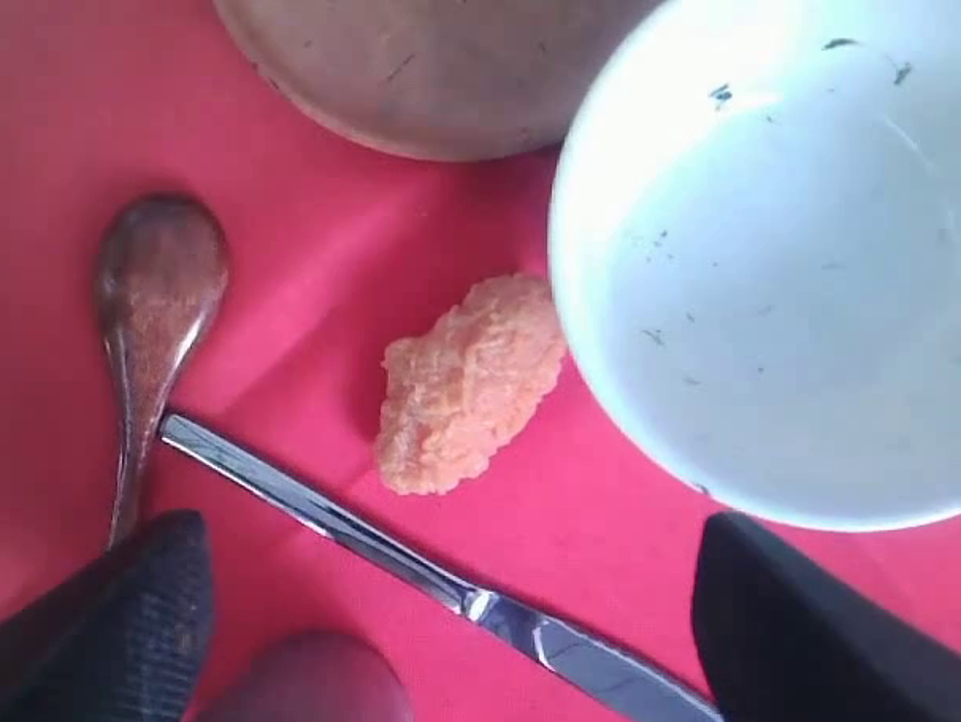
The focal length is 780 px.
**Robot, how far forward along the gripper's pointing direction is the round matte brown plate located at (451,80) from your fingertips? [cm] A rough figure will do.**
13

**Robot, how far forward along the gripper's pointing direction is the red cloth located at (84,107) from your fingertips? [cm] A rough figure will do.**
15

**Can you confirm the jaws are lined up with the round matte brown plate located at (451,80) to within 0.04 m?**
No

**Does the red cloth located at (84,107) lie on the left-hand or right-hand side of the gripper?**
left

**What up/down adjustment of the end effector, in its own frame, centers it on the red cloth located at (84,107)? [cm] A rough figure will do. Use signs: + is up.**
6

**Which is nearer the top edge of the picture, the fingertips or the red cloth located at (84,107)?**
The red cloth located at (84,107)

